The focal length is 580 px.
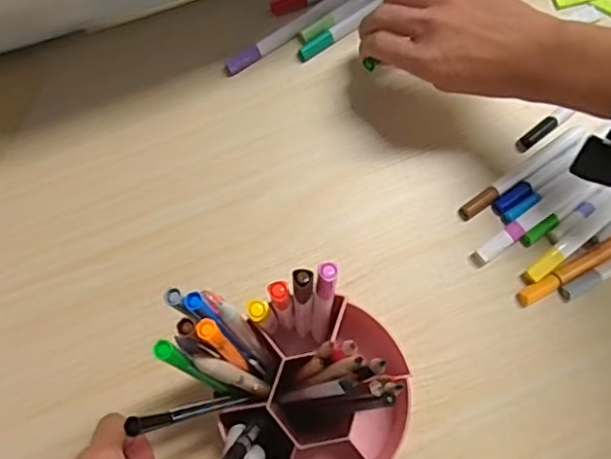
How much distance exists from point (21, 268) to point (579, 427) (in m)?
0.451

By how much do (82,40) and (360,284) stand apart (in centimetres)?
33.5

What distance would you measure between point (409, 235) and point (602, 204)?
6.11 inches

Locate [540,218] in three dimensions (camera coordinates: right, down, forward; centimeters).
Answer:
(18.4, -0.9, 46.0)

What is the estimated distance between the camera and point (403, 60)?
0.423 m

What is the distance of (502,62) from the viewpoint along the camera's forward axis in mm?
396

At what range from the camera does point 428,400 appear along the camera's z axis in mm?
445

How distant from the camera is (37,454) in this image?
1.424 ft

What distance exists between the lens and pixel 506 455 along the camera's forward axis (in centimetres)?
44.1

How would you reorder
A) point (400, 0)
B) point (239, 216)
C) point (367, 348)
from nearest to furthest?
point (367, 348) → point (400, 0) → point (239, 216)

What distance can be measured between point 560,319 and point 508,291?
43 millimetres

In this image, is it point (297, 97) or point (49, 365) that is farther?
point (297, 97)

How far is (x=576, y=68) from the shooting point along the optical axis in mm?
376

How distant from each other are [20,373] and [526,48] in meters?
0.442

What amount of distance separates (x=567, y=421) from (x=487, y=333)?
0.086 metres

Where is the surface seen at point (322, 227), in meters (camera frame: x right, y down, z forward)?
(0.014, -0.002, 0.477)

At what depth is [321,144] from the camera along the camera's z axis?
0.490m

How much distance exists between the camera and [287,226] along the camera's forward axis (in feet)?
1.580

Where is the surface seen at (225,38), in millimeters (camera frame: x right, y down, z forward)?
(-72, -173, 513)

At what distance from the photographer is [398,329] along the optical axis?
457mm

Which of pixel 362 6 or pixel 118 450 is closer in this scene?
pixel 118 450

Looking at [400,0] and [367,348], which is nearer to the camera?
[367,348]

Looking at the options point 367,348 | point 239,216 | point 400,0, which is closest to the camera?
point 367,348
